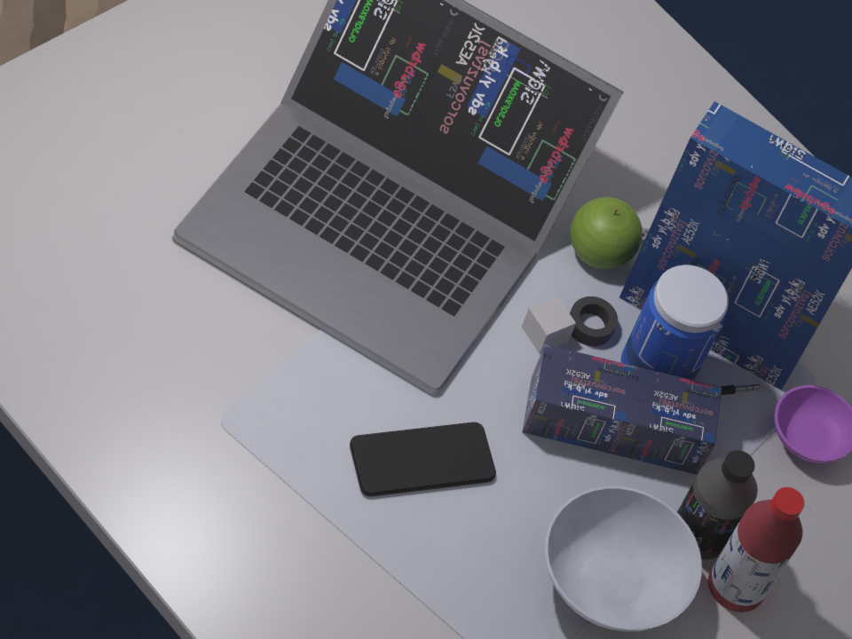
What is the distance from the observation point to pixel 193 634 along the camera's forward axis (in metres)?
2.388

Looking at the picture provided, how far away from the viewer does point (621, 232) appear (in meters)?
2.658

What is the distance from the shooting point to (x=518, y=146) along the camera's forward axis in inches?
104.92

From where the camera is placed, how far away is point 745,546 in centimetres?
242.3

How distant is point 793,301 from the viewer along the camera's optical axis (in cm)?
255.2

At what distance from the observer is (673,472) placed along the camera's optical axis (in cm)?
258.5

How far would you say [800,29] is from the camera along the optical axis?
13.132 ft

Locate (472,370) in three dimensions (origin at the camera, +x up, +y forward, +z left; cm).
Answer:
(-5.3, 260.9, -4.9)

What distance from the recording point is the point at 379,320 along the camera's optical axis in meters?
2.607

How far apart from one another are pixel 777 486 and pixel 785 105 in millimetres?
1420

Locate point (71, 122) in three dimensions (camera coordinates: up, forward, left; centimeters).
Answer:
(21.3, 269.1, 38.2)

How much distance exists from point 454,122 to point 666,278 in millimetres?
307

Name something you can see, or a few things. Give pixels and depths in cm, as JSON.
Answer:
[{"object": "laptop", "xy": [405, 178], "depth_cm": 271.4}, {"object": "bottle", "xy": [757, 551], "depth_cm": 241.2}]

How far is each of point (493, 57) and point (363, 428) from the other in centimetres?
42.3

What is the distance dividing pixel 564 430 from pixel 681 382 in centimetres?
13.0

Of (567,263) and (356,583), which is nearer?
(356,583)
